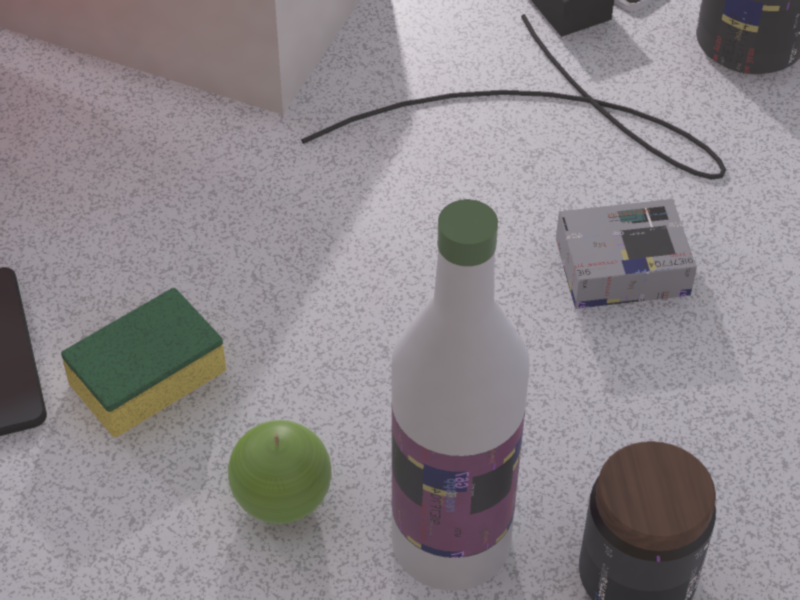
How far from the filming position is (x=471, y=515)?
0.96 m

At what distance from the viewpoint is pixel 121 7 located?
127.8 cm

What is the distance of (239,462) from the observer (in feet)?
3.37

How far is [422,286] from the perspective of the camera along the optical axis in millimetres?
1183

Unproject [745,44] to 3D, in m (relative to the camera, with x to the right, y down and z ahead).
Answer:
(0.271, -0.200, 1.295)

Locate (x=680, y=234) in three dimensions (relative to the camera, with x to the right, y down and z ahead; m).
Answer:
(0.199, -0.046, 1.173)

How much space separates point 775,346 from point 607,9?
0.35 meters

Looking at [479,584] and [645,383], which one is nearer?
[479,584]

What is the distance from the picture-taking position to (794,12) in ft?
4.17

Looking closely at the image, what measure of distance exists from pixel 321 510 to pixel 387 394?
10.1 cm

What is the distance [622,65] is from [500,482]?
49.7 centimetres

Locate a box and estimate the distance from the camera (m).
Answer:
[625,253], 1.161 m

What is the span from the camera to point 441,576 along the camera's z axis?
1.02 m

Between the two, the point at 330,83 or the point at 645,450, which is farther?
the point at 330,83

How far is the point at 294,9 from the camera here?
1246mm

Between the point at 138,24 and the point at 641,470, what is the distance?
565mm

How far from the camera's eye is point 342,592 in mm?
1027

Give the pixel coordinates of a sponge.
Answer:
[144, 361]

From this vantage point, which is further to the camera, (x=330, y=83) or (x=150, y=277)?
(x=330, y=83)
